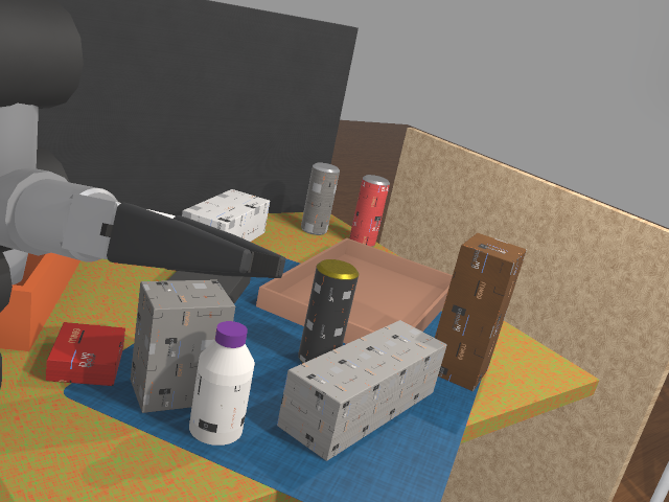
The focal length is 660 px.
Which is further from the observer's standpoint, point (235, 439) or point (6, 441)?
point (235, 439)

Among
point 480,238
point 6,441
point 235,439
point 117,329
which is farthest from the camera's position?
point 480,238

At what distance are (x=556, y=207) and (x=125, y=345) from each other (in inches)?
31.92

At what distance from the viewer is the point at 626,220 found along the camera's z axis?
3.682ft

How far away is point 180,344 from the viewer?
676 millimetres

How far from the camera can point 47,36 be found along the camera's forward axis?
19.82 inches

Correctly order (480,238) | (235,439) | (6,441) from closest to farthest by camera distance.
(6,441), (235,439), (480,238)

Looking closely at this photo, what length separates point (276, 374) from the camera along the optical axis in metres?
0.808

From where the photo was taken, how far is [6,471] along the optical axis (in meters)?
0.580

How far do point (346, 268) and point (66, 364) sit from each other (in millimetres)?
333

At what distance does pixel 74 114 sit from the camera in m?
1.087

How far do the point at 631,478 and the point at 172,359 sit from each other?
1.701 m

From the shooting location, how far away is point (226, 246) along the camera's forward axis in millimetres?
425

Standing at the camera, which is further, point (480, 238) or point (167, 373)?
point (480, 238)

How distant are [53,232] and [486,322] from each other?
532mm

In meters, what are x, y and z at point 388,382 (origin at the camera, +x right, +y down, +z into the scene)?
(0.059, 0.143, 0.721)

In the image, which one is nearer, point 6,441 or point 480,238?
point 6,441

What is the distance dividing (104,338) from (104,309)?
4.92 inches

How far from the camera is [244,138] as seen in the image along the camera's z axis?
4.253ft

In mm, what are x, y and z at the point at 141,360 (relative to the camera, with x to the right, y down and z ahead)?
(-201, 114, 691)

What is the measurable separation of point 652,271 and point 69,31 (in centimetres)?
95.2

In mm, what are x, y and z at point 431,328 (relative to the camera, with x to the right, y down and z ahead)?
(148, 119, 1013)

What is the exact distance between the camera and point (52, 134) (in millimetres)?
1079
